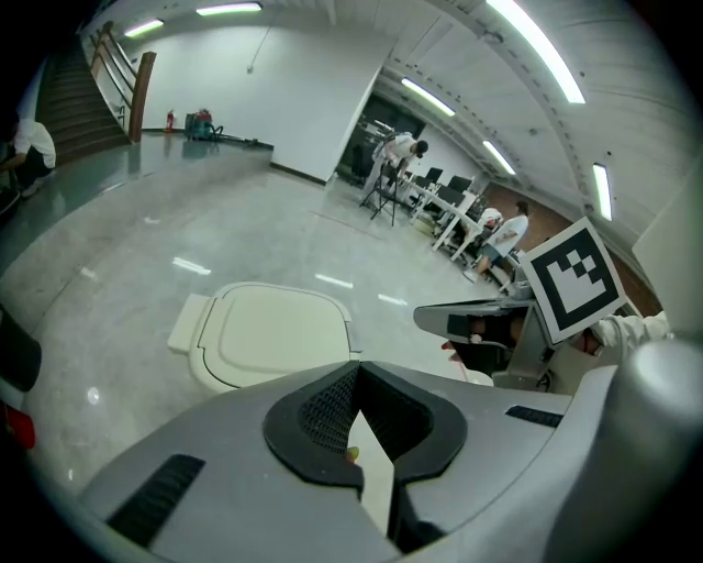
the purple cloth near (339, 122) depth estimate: No purple cloth in view.
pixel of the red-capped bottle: Not in the image.
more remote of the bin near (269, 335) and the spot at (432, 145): The spot at (432, 145).
